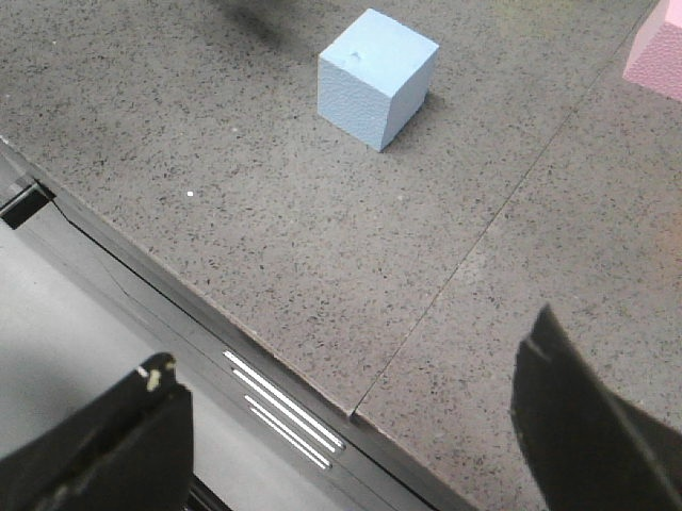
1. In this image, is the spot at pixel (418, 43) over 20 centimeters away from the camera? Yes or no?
Yes
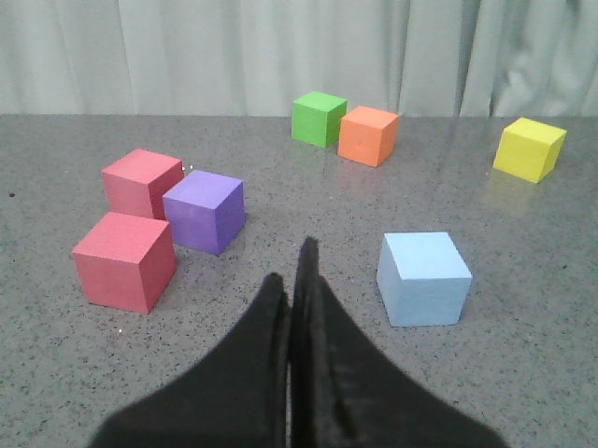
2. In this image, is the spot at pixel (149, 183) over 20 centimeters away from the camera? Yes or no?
Yes
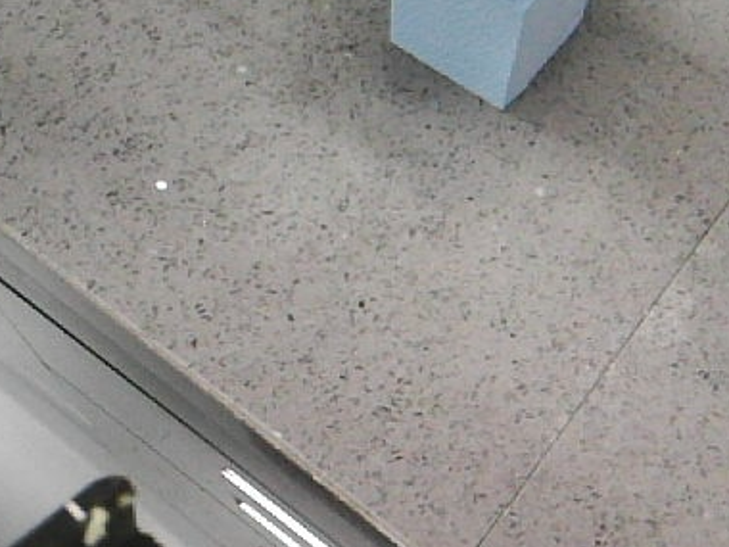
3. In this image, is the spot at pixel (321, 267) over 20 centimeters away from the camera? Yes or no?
Yes
